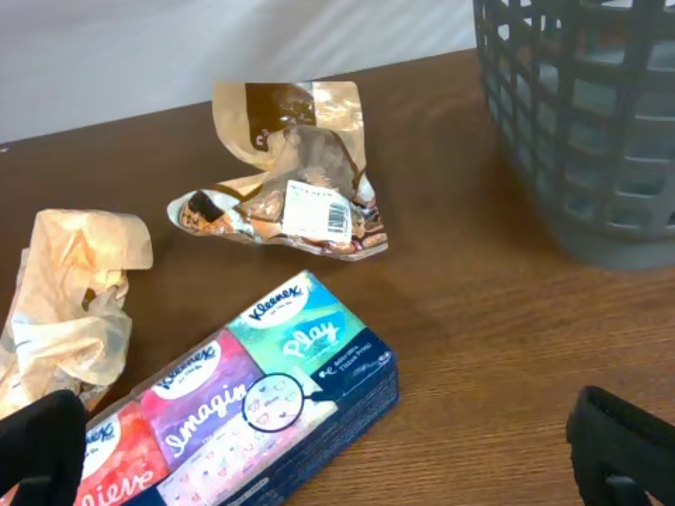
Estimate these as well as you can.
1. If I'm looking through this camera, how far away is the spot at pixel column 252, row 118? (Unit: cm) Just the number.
39.7
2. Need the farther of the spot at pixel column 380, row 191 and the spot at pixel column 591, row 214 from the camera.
spot at pixel column 380, row 191
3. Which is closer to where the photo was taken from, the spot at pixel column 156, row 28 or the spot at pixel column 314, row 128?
spot at pixel column 314, row 128
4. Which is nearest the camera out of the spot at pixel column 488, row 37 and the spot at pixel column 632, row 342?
spot at pixel column 632, row 342
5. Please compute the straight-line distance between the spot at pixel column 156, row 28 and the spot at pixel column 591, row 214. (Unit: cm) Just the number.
51.7
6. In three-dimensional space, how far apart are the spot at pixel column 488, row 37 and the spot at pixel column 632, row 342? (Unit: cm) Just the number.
22.0
